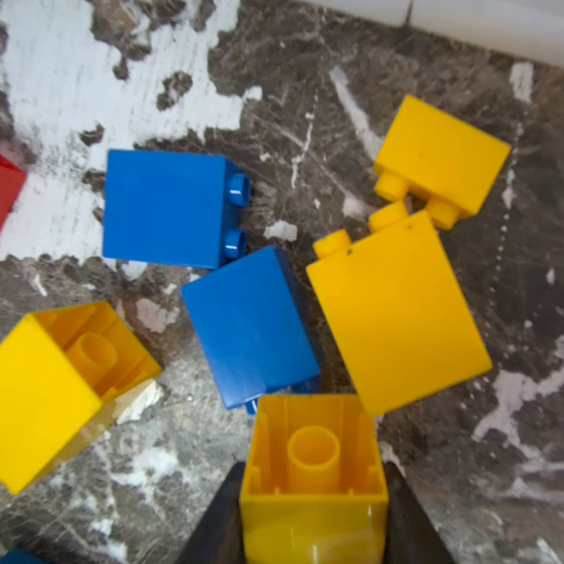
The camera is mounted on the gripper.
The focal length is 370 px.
Q1. Compared with the right side of the image, does the left side show less or more of the yellow brick at pixel (x=439, y=161)?
A1. less

Q2. If the small solid-blue studded plastic brick at pixel (x=174, y=197) drifted to the right in the image, would it gain clearance from the yellow brick at pixel (x=439, y=161)?
A2. no

Q3. To push the small solid-blue studded plastic brick at pixel (x=174, y=197) off the nearer of the photo's left and right edges, which side of it do I poke, right or left?
A3. right

Q4. Trimming the picture strip by strip from its top, does the small solid-blue studded plastic brick at pixel (x=174, y=197) survive longer than the yellow lego at pixel (x=69, y=367)?
A4. no

Q5. To set a sponge in the same half of the image as the yellow lego at pixel (x=69, y=367), should the robot put it in the right or left half?
A5. left

